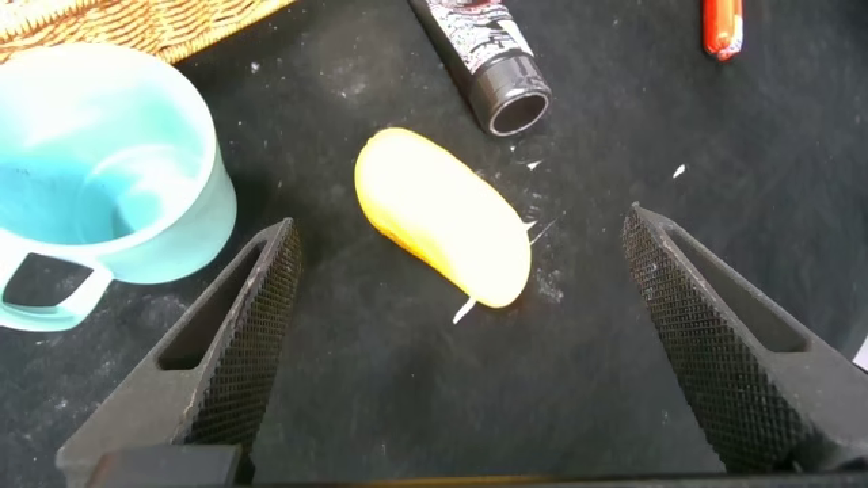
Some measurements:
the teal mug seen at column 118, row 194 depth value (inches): 9.1
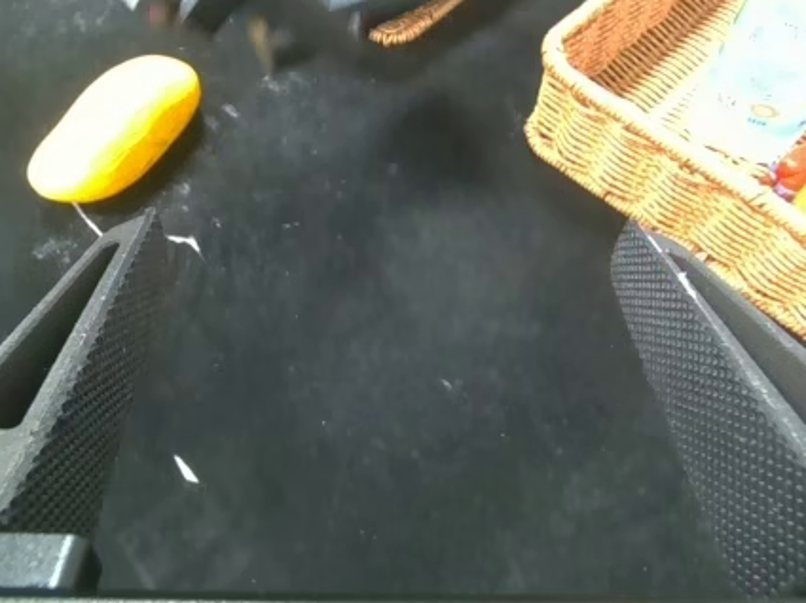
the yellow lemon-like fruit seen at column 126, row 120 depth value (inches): 14.5
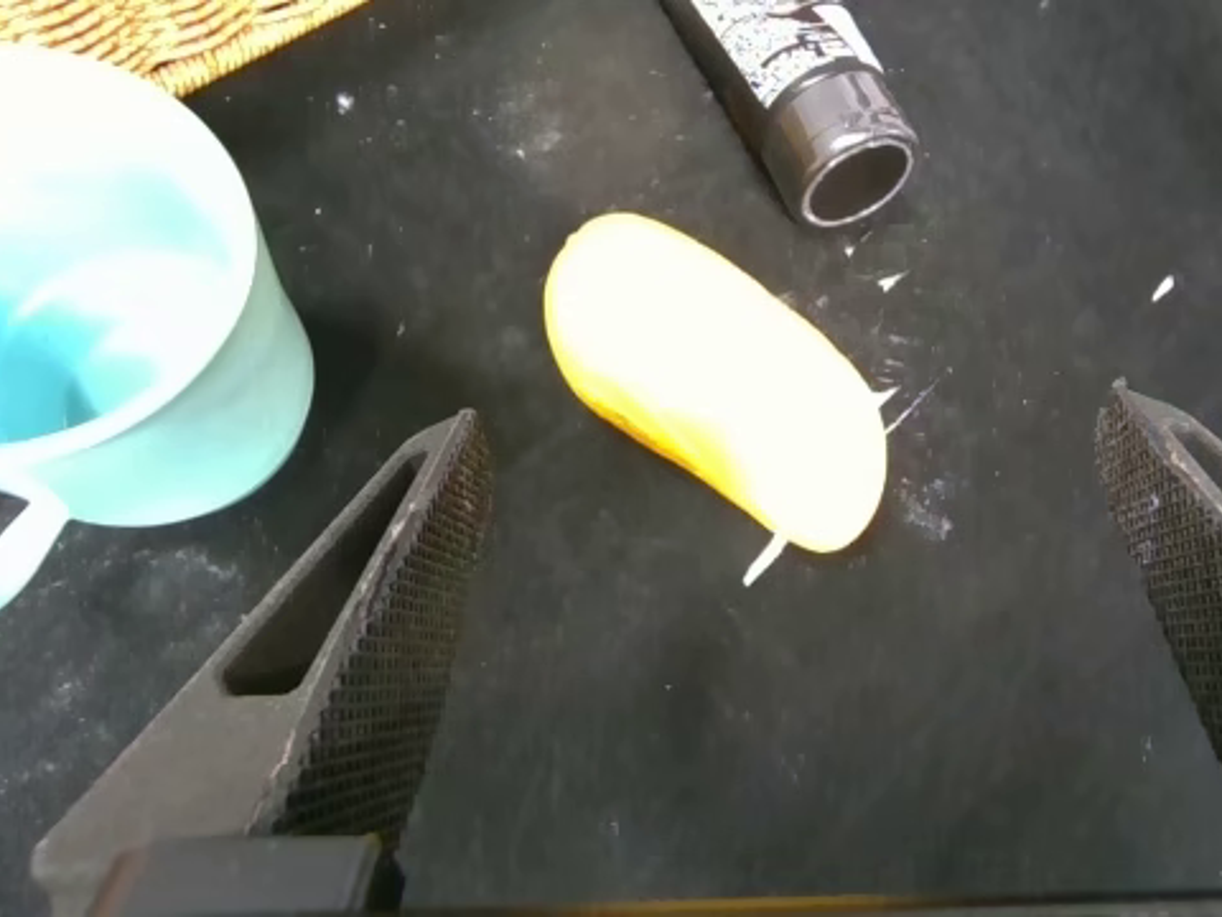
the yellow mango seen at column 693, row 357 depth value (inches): 8.9
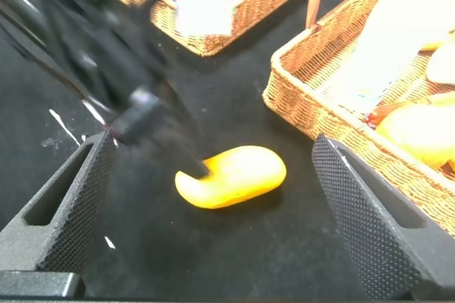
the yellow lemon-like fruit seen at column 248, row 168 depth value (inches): 11.5
